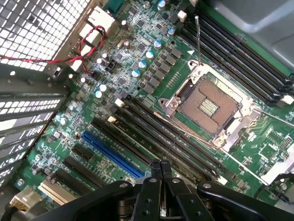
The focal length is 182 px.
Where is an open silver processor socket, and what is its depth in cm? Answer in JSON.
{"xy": [209, 108], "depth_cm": 21.4}
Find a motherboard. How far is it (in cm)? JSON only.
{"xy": [133, 60], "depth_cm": 21.3}
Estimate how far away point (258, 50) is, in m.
0.206
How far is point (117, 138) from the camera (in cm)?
21.4
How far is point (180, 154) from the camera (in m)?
0.220
